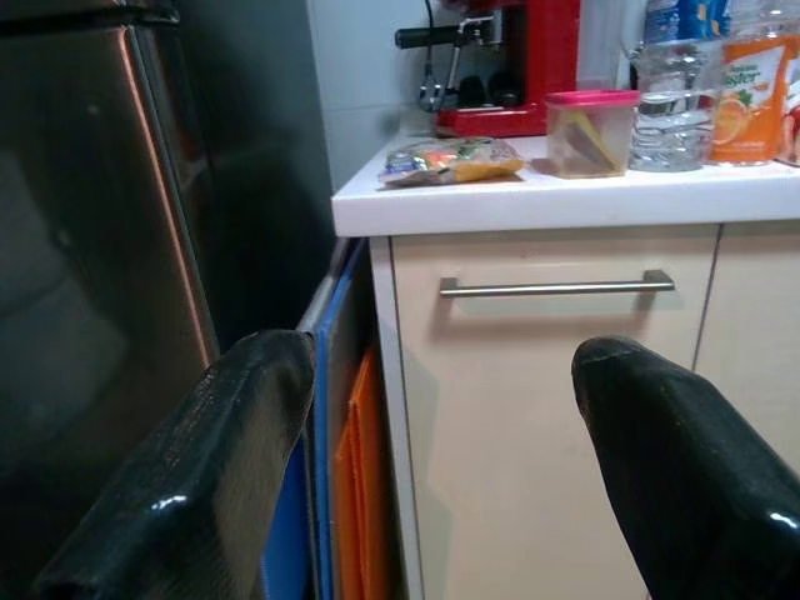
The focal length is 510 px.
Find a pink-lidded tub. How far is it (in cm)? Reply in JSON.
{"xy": [591, 131], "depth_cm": 42.5}
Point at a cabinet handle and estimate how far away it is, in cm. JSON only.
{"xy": [556, 288], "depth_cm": 46.0}
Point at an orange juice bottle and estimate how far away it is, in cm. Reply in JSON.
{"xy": [750, 89], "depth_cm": 41.2}
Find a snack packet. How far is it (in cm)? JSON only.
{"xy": [450, 160], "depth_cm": 44.3}
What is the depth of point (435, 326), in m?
0.492
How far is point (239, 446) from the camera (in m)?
0.066
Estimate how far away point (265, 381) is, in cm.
7.7
